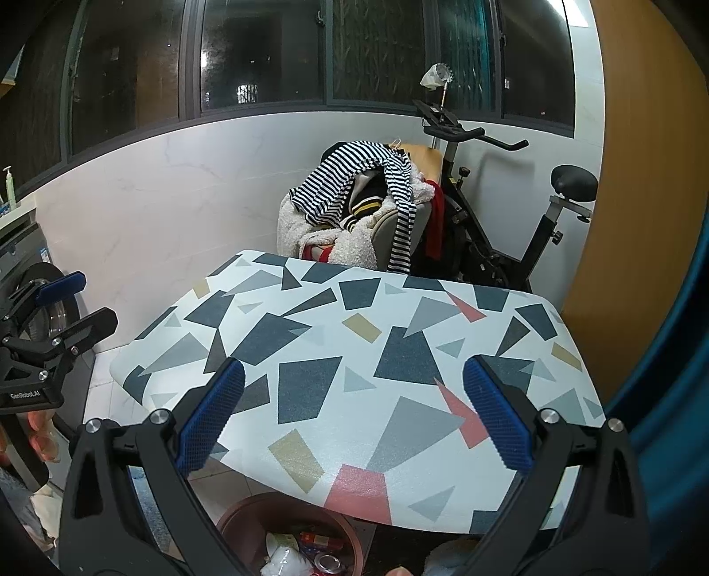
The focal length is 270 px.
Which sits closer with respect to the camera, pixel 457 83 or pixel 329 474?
pixel 329 474

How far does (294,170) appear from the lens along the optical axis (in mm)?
1204

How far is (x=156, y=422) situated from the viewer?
0.060 meters

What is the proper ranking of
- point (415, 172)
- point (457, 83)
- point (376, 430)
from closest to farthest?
point (376, 430) < point (415, 172) < point (457, 83)

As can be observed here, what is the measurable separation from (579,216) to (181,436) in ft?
3.573

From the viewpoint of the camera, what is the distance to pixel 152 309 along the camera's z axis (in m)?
1.111

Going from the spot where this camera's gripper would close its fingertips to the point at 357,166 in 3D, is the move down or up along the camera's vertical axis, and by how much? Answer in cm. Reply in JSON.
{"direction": "up", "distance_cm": 46.2}

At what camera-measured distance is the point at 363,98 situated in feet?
4.580

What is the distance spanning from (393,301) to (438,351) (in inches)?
6.94

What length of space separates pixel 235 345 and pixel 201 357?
7.5cm

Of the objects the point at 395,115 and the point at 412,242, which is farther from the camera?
the point at 395,115

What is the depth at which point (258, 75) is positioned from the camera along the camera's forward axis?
3.346ft

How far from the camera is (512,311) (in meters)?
0.571

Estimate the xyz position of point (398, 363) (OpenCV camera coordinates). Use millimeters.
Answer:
(75, 137, 454)

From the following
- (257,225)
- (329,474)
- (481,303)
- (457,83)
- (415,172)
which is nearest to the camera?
(329,474)

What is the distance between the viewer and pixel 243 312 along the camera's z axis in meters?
0.583

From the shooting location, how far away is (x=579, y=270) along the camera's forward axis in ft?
1.660

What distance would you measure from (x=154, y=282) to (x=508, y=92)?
2084mm

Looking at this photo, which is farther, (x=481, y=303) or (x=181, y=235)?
(x=181, y=235)

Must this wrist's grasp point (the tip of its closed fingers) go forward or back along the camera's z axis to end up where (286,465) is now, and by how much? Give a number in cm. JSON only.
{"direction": "forward", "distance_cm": 16.2}

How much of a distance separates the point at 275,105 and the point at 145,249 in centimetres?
94.6

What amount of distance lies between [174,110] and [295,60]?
67.8 centimetres

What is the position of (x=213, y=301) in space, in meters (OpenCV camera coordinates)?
(-0.351, 0.044, 0.614)

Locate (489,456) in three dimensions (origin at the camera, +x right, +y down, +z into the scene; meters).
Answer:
(0.184, 0.236, 0.285)

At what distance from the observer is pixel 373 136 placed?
1.309 m

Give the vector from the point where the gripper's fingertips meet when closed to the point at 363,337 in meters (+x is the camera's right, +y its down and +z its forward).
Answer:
(0.015, 0.066, 0.387)

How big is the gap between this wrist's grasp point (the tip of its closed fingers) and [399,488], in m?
0.259
